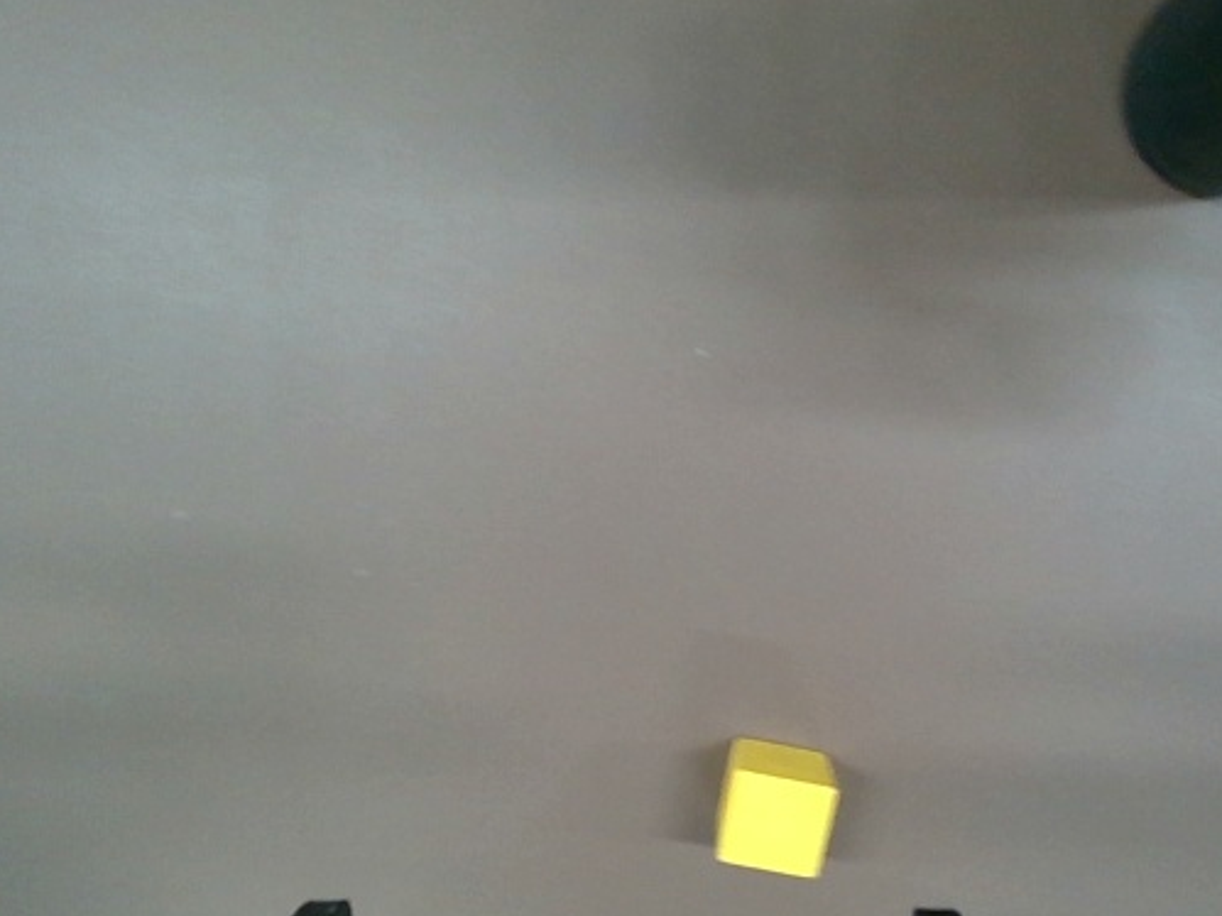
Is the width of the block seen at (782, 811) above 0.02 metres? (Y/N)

Y

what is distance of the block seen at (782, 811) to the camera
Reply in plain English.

The distance between the lens and the block seen at (782, 811) is 465 millimetres.

